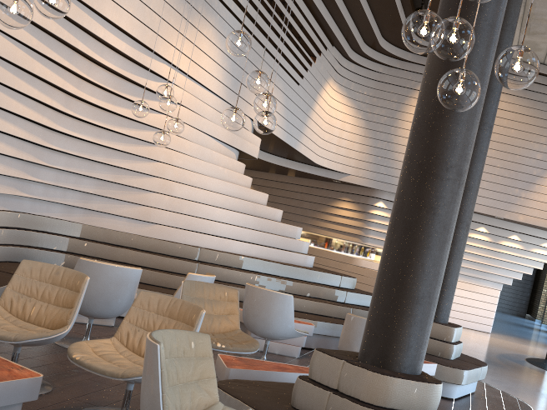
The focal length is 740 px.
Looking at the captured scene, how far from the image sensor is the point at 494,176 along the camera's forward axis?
637 inches

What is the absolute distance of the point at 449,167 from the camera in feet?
13.3

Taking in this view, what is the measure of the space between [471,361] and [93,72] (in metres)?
5.16

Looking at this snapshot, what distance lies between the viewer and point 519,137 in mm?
16191

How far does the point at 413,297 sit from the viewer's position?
4035 mm

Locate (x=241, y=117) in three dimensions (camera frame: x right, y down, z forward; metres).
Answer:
(-0.21, -0.59, 5.04)

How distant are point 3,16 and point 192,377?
72.8 inches

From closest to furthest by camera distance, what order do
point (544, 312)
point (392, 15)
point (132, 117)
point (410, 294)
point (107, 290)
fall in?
point (410, 294)
point (107, 290)
point (132, 117)
point (392, 15)
point (544, 312)

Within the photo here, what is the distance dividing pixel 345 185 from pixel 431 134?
13.1m

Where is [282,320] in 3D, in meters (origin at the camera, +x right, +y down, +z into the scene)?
(0.08, 1.11, 6.98)

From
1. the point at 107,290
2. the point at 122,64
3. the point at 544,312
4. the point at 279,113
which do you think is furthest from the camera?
the point at 544,312

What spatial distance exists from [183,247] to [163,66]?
7.07ft

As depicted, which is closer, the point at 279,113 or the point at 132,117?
the point at 132,117

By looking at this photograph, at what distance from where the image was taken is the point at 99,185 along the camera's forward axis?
840 cm

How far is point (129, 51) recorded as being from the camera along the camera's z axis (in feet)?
24.8

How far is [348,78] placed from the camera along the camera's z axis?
16.1m

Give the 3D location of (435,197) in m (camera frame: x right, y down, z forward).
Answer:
(0.90, -0.04, 4.05)

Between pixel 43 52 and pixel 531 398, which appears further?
pixel 531 398

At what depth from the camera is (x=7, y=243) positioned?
772 cm

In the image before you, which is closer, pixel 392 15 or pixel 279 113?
pixel 279 113

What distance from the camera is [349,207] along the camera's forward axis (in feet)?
56.2

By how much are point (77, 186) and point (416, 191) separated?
200 inches

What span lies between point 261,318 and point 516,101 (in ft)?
36.9
